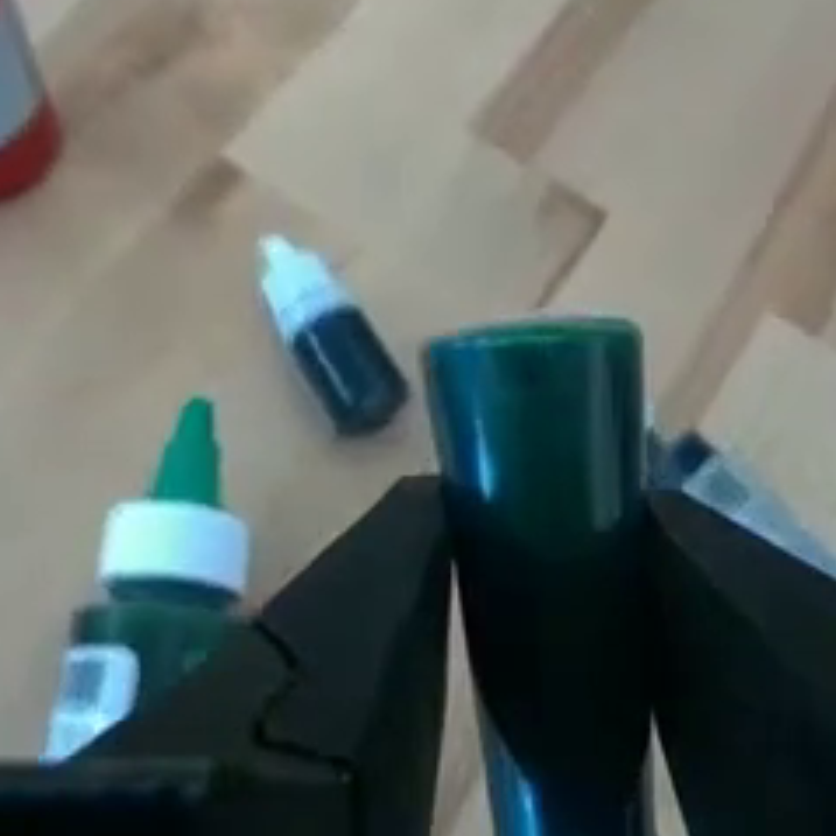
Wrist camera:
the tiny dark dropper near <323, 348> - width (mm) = 18
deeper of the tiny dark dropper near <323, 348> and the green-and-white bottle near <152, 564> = tiny dark dropper
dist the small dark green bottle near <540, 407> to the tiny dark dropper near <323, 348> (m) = 0.150
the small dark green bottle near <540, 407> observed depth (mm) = 94
